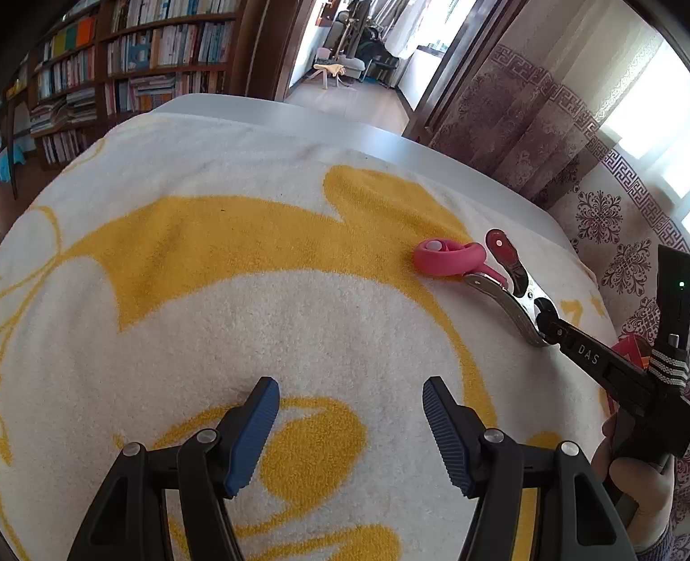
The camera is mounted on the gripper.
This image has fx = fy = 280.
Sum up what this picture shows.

It shows a gripper over a white and yellow cloth, with a hand-held black device and a pink, red and silver tool on the right and bookshelves behind.

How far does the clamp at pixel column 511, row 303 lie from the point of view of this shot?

around 19.0 centimetres

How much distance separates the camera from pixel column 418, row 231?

around 23.0 centimetres

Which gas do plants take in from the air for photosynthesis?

Carbon dioxide

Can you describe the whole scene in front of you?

My two dark gripper fingers are above a surface covered with a white and yellow patterned cloth, and on the right a hand is holding a black device near a shiny metal tool with pink and red parts. Behind the cloth there are shelves full of books, a doorway into a bright room, and patterned curtains by a window.

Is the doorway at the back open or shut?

Open

